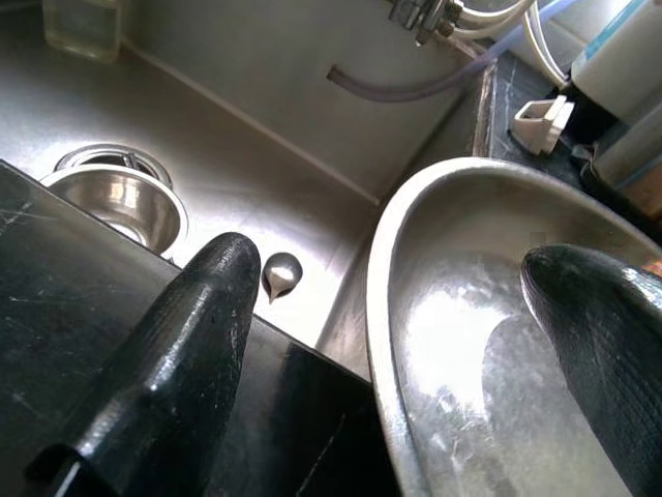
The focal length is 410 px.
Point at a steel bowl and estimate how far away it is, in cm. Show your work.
Position in the image: (120, 196)
Opposite edges: (73, 167), (185, 234)
Span in pixels = √((185 - 73)² + (234 - 167)²) = 131 px
Real span ≈ 11.7 cm
Depth = focal length × real span / span in pixels = 410 × 11.7 / 131 = 36.6 cm
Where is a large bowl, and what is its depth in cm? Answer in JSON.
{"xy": [481, 414], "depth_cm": 12.6}
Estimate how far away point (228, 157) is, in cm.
52.5
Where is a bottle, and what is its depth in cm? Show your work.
Position in the image: (81, 28)
Opposite edges: (44, 31), (119, 31)
Span in pixels = 119 - 44 = 75 px
Real span ≈ 8.8 cm
Depth = focal length × real span / span in pixels = 410 × 8.8 / 75 = 48.1 cm
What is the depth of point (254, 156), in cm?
54.7
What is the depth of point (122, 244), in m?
0.111
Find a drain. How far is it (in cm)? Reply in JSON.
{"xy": [109, 154], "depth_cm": 45.1}
